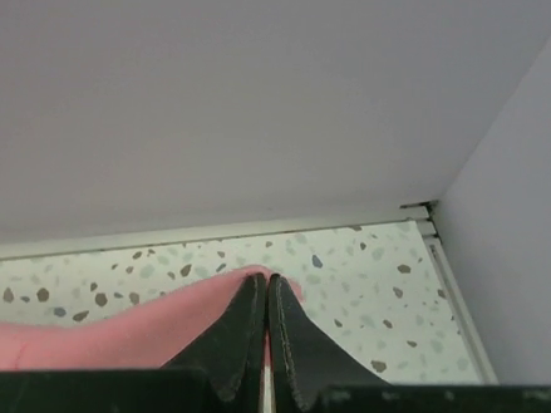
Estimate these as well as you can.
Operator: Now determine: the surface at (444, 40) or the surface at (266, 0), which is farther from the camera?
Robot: surface at (444, 40)
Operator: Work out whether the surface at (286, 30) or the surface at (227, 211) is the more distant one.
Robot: surface at (227, 211)
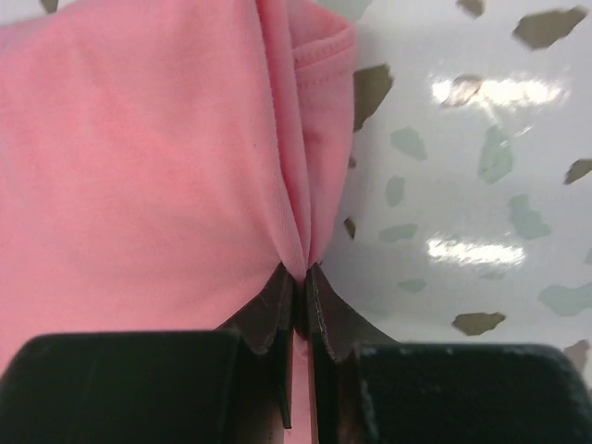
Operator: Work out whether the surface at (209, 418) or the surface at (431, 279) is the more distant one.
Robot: surface at (431, 279)
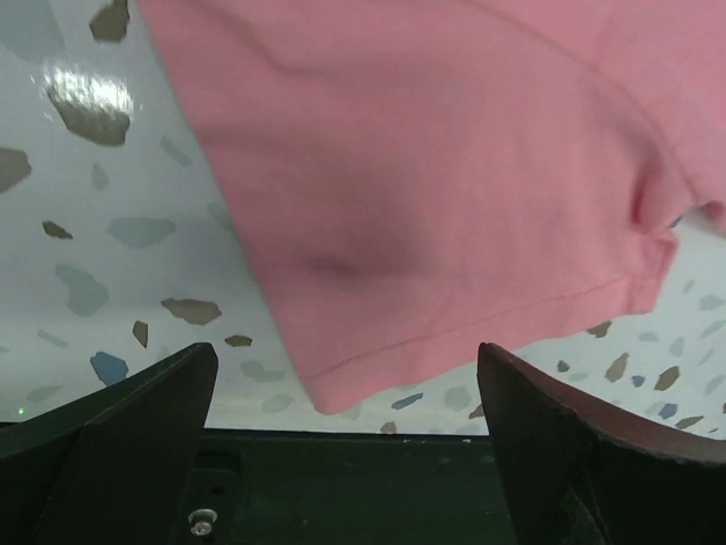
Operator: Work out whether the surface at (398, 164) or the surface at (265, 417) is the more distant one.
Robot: surface at (265, 417)
